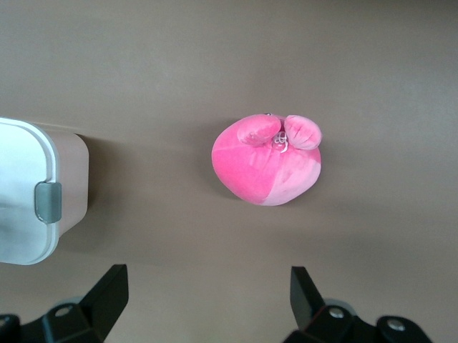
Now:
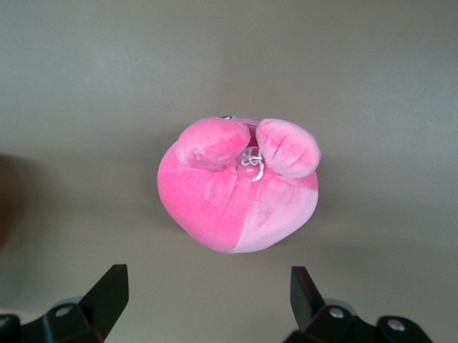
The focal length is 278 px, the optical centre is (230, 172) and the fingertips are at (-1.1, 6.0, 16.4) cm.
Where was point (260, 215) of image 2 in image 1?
[285, 174]
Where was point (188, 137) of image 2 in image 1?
[248, 125]
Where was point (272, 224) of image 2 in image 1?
[291, 181]
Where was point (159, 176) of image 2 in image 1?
[213, 152]
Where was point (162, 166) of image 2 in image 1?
[216, 146]
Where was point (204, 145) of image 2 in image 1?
[257, 129]
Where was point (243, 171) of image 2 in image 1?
[275, 146]
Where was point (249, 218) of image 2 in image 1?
[278, 176]
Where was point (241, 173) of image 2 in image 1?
[274, 148]
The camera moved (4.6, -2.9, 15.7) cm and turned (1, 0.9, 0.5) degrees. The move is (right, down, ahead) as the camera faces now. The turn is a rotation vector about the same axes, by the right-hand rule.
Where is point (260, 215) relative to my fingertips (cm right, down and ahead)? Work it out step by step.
Match in image 1: (285, 174)
Lens distortion: small
Corrected for the turn = (285, 174) rotated by (-1, -0.9, -0.5) degrees = (281, 178)
Shift in y = 178 − 215 = -37 px
Pixels from centre = 178 − 172 = 6 px
Depth = (focal length × move down − pixels from centre × move ahead) ÷ shift = (278 × (-2.9) − 6 × 15.7) ÷ (-37) = (-806.2 − 94.2) ÷ (-37) = -900.4 ÷ (-37) = 24.3 cm
Right of the camera = (x − centre x) × depth ÷ focal length = (260 − 230) × 24.3 ÷ 278 = 2.6 cm
Down from the camera = (y − centre y) × depth ÷ focal length = (215 − 172) × 24.3 ÷ 278 = 3.8 cm
From the fingertips = (right, down, depth) − fingertips = (2.6, 3.8, 24.3) − (-1.1, 6.0, 16.4) = (3.7, -2.2, 7.9) cm
Between the fingers? no
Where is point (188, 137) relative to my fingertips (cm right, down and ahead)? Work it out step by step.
Match in image 1: (248, 125)
Lens distortion: small
Corrected for the turn = (248, 125) rotated by (-1, -0.9, -0.5) degrees = (243, 130)
Shift in x = 243 − 188 = 55 px
Pixels from centre = 243 − 230 = 13 px
Depth = (focal length × move right − pixels from centre × move ahead) ÷ shift = (278 × 4.6 − 13 × 15.7) ÷ 55 = (1278.8 − 204.1) ÷ 55 = 1074.7 ÷ 55 = 19.5 cm
Right of the camera = (x − centre x) × depth ÷ focal length = (188 − 230) × 19.5 ÷ 278 = -2.9 cm
Down from the camera = (y − centre y) × depth ÷ focal length = (137 − 172) × 19.5 ÷ 278 = -2.5 cm
From the fingertips = (right, down, depth) − fingertips = (-2.9, -2.5, 19.5) − (-1.1, 6.0, 16.4) = (-1.8, -8.5, 3.1) cm
Between the fingers? no
